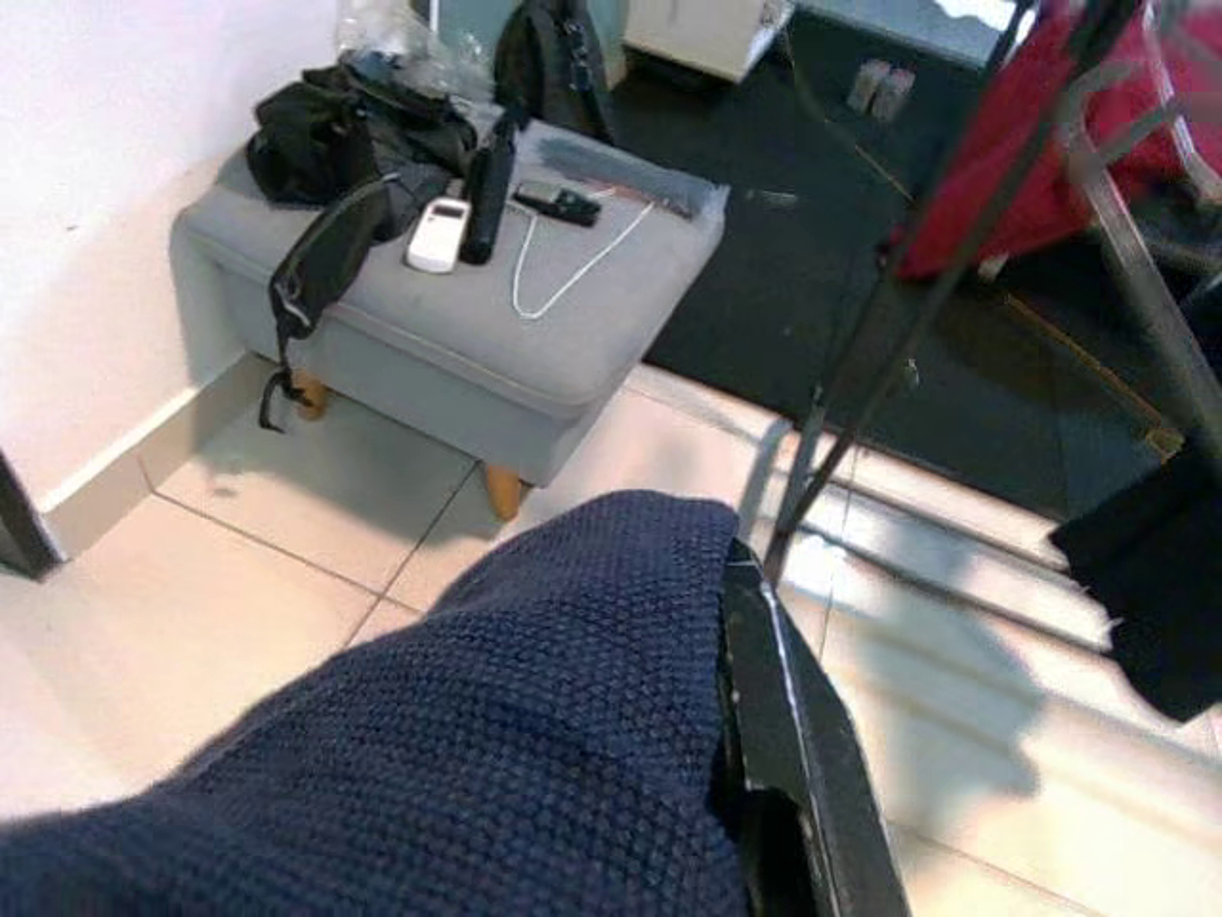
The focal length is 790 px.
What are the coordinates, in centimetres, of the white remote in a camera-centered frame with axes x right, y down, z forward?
(-20.5, -26.7, 92.3)
